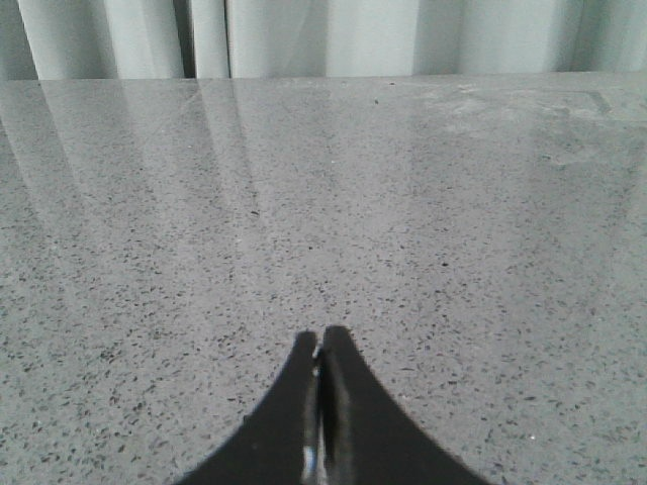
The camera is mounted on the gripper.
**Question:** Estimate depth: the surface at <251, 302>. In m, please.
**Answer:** It's 0.247m away.

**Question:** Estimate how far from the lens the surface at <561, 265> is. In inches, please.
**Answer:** About 10.5in.

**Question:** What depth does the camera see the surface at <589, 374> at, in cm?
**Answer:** Approximately 20.2cm.

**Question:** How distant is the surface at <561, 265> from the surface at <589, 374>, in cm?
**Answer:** About 7.9cm, straight-line.

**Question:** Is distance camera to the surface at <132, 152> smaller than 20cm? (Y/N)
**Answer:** N

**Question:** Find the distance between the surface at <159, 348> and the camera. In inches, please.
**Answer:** About 8.7in.

